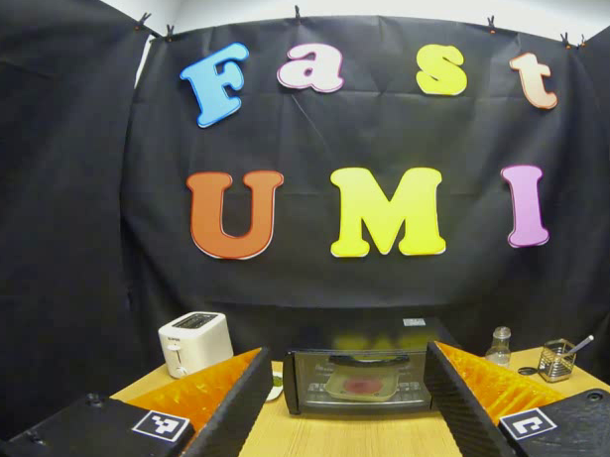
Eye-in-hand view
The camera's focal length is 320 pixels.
I'd like the distance from the camera to the spot at pixel x=241, y=399. Report lengths in inches. Number only.
4.1
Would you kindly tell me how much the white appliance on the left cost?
Sorry, the photo can't tell me that.
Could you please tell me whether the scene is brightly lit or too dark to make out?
It's brightly lit.
How far is the spot at pixel x=416, y=307 from where the picture was taken? Report lengths in inches. Number only.
32.7
From the camera, how far is the small black electric oven at x=355, y=382? Report lengths in inches. Number only.
20.6
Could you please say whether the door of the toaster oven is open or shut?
The toaster oven's door appears to be shut.
